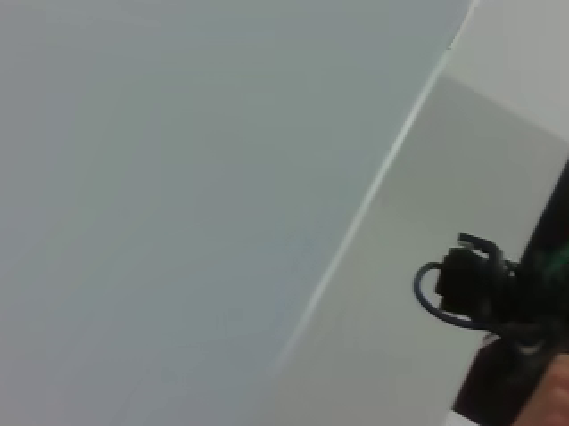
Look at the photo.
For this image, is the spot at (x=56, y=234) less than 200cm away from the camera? Yep.
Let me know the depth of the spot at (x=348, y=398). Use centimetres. Approximately 167cm.
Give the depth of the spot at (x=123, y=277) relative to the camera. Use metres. Depth: 0.79m.
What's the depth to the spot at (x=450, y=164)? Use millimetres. Close to 1810mm.
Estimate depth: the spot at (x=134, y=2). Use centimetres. Close to 85cm.
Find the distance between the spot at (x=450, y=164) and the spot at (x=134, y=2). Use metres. Roughly 1.05m in a straight line.
